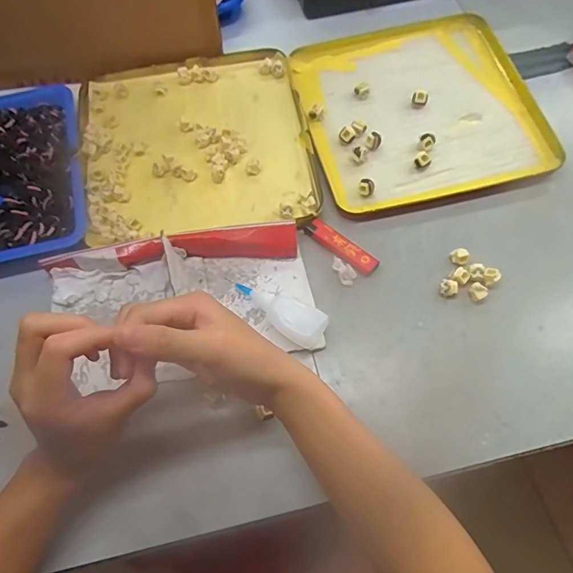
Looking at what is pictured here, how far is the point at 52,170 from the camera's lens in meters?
0.45

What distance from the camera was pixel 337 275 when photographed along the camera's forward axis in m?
0.42

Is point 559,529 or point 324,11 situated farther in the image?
point 559,529

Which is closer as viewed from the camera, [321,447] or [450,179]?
[321,447]

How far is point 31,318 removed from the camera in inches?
9.67

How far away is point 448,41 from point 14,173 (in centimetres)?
50.0

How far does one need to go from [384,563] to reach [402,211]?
31.8 cm

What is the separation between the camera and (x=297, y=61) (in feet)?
1.77

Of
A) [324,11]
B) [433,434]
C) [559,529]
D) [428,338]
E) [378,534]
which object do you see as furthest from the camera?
[559,529]

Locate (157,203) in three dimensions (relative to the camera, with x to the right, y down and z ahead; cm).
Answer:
(-13.3, -8.4, 46.5)

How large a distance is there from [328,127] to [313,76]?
3.05 inches

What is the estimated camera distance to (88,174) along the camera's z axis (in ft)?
1.54

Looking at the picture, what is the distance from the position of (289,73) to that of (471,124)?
211mm

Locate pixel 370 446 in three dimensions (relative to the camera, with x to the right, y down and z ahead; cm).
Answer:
(6.1, 11.5, 30.7)

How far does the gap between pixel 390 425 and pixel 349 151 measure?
28.8cm

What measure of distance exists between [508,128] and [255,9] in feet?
1.11

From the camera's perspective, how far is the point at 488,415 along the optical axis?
355mm

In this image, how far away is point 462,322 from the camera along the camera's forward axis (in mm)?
396

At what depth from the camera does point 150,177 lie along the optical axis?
477mm

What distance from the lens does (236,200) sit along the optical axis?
0.47 metres

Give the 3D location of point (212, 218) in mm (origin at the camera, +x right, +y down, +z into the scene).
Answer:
(-75, -67, 455)

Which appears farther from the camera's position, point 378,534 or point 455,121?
point 455,121

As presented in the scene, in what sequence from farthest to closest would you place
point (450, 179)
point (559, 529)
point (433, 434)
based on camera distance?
point (559, 529), point (450, 179), point (433, 434)
